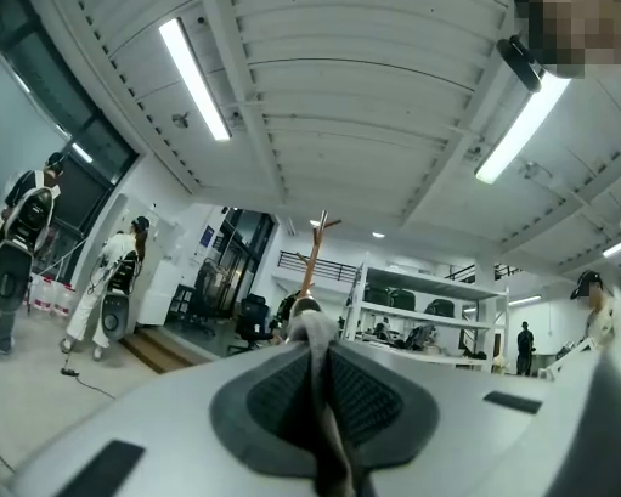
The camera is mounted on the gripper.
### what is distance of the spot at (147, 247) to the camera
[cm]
Looks like 205 cm.

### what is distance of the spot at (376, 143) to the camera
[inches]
About 64 in.

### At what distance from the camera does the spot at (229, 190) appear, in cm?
It's 307 cm away.

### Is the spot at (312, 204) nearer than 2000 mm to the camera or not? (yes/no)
no

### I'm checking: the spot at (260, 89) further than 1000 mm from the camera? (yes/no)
yes

